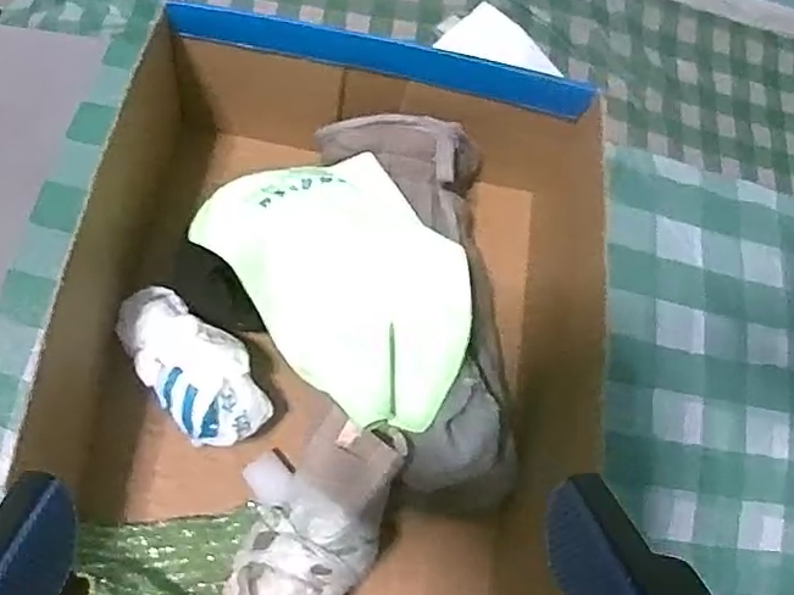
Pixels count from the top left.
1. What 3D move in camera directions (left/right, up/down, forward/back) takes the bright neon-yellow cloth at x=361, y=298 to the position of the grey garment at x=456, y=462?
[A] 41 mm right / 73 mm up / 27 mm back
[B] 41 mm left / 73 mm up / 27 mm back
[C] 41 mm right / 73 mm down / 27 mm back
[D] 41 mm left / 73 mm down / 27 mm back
[C]
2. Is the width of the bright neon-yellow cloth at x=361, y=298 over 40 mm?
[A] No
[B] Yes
[B]
